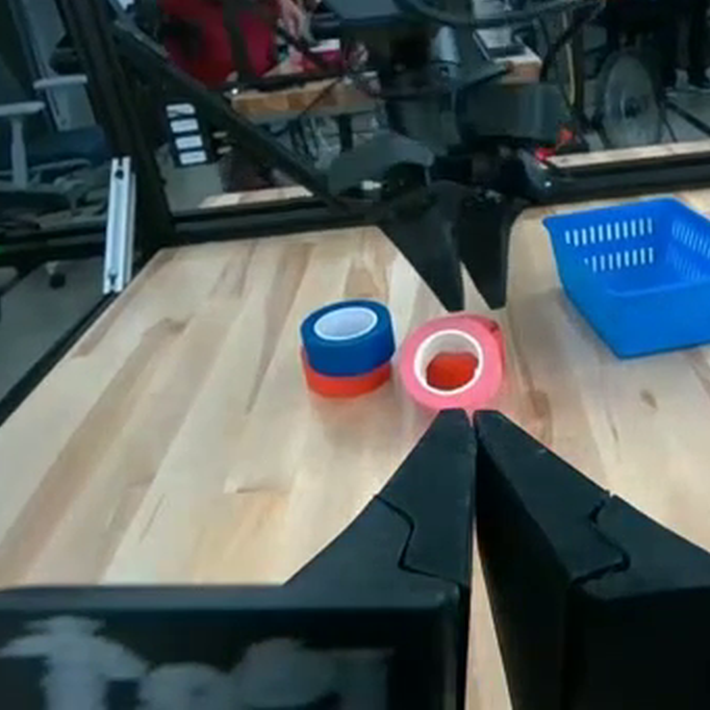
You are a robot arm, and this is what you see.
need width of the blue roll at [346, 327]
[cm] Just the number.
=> 5.7
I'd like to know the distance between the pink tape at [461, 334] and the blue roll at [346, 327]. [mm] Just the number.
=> 80
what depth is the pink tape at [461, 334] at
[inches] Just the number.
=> 17.1
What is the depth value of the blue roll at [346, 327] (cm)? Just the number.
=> 46.0
